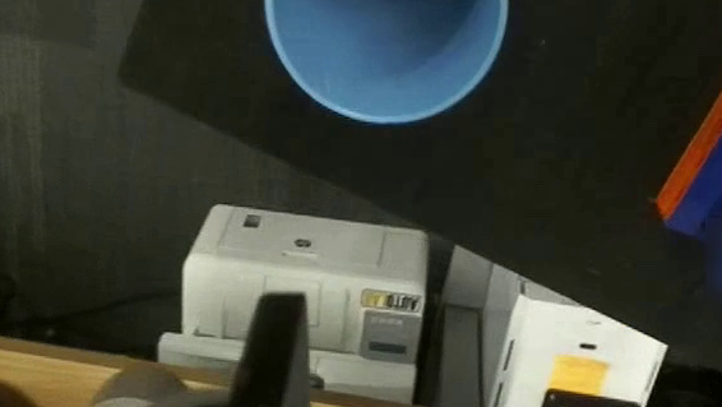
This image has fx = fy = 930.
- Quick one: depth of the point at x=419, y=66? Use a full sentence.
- Along the camera's viewing axis, the point at x=419, y=66 is 0.411 m out.
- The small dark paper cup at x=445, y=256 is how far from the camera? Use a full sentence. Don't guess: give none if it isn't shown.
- none
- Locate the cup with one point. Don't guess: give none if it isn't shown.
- x=385, y=22
